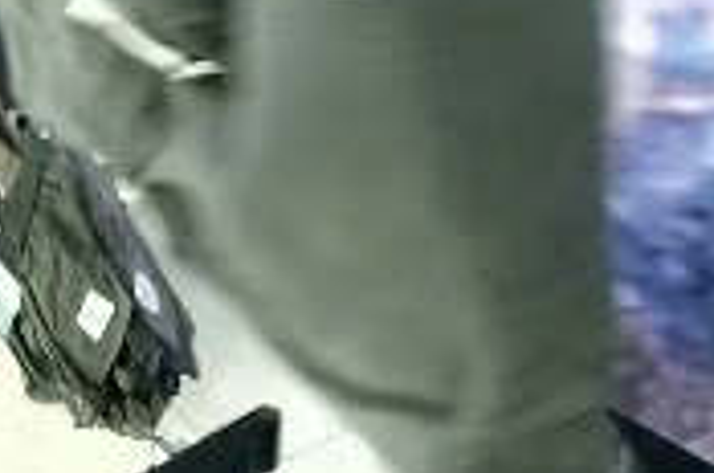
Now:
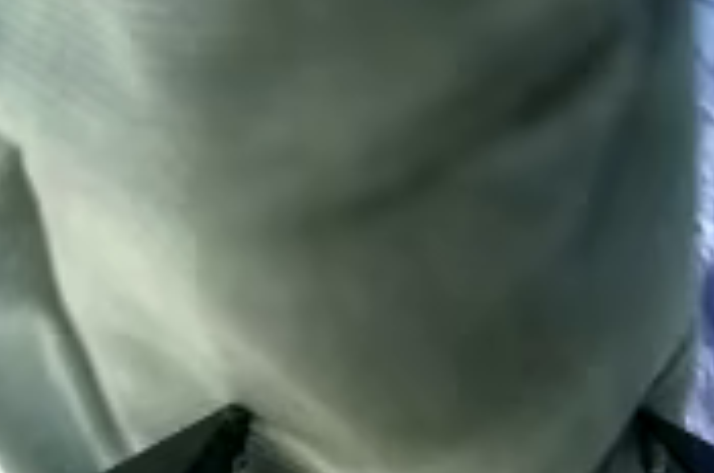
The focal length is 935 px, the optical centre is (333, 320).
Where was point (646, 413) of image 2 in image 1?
on the gripper
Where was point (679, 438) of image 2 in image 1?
on the gripper
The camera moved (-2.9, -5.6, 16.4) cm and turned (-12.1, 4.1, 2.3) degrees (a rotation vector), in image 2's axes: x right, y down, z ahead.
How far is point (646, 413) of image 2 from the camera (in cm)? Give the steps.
In image 1: it moves with the camera, so can't triangulate
Estimated depth: about 16.1 cm
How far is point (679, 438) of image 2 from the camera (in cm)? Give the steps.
In image 1: it moves with the camera, so can't triangulate
Estimated depth: about 14.8 cm
